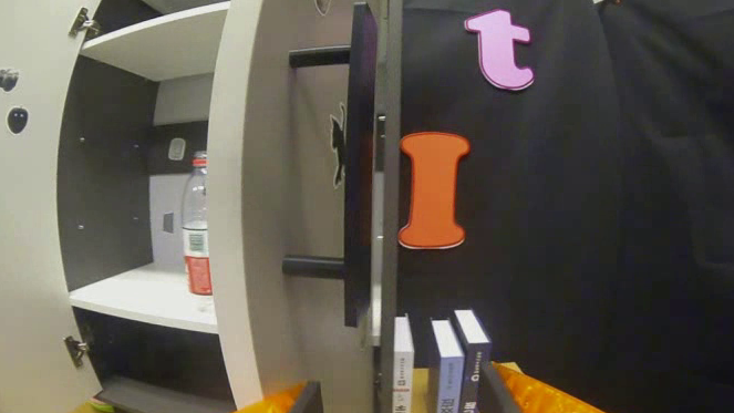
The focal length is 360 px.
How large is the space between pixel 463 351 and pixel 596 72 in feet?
3.196

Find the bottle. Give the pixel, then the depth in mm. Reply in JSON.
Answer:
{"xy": [196, 225], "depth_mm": 432}

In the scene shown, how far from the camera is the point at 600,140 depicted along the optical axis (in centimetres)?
84.9

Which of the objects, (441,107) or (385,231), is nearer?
(385,231)

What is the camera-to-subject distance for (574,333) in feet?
2.858

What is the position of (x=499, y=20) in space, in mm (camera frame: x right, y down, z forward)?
(379, -632, 858)

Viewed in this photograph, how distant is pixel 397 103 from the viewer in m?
0.366

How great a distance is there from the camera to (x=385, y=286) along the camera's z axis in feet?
1.227

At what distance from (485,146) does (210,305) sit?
0.753 metres

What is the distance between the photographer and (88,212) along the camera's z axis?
1.589 feet

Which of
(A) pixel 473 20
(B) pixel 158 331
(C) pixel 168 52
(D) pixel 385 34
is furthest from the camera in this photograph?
(A) pixel 473 20

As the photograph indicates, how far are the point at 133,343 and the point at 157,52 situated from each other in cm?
64.8

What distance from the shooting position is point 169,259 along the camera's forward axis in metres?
0.705

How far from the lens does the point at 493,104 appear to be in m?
0.866

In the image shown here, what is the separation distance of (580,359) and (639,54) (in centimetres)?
110.4

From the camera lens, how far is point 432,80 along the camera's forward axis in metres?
0.870

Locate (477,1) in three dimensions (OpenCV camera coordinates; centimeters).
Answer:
(32.0, -71.1, 86.5)

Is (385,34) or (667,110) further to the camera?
(667,110)
